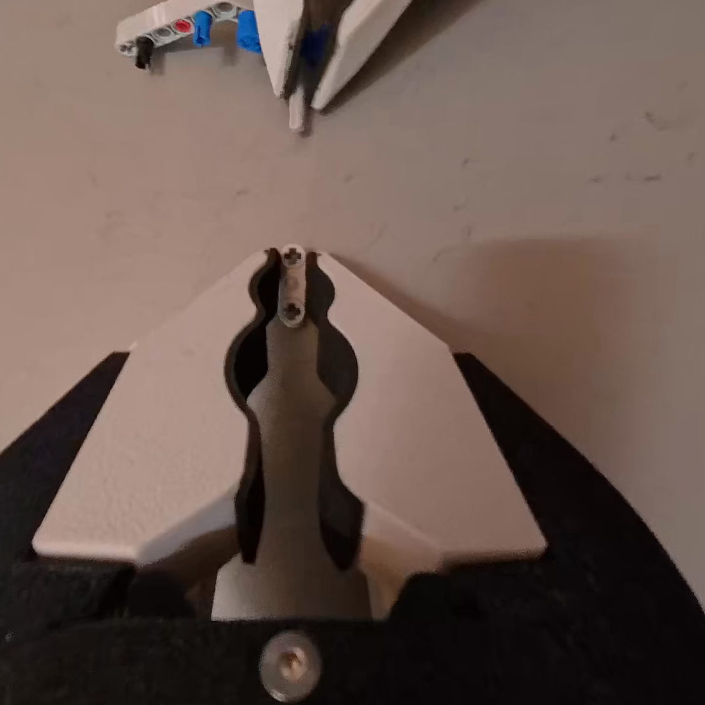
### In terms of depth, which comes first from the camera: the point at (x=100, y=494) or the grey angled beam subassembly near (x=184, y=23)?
the point at (x=100, y=494)

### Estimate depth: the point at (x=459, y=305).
6.1 in

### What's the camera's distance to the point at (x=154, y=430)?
3.1 in

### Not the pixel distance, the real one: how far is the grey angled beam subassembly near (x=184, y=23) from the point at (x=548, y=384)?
6.2 in

